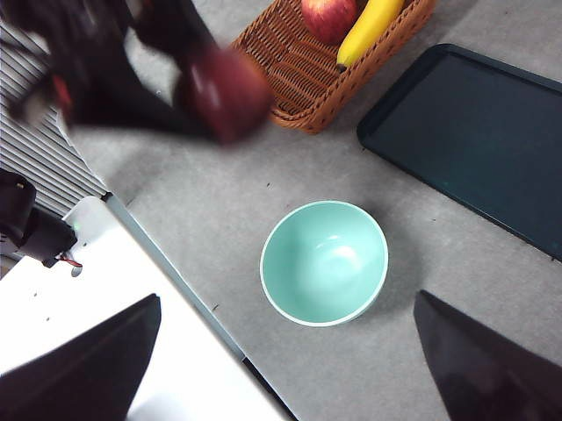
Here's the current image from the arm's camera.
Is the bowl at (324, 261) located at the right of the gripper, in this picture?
yes

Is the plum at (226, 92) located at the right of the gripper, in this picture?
no

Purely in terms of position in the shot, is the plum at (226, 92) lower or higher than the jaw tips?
higher

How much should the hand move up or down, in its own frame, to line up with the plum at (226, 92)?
up by 0.052 metres

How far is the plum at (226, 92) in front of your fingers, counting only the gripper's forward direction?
0.142 metres

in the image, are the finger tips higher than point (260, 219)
no

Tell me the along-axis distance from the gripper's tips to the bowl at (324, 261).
0.257 metres

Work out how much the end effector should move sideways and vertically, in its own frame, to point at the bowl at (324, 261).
right by 0.037 metres / down by 0.126 metres

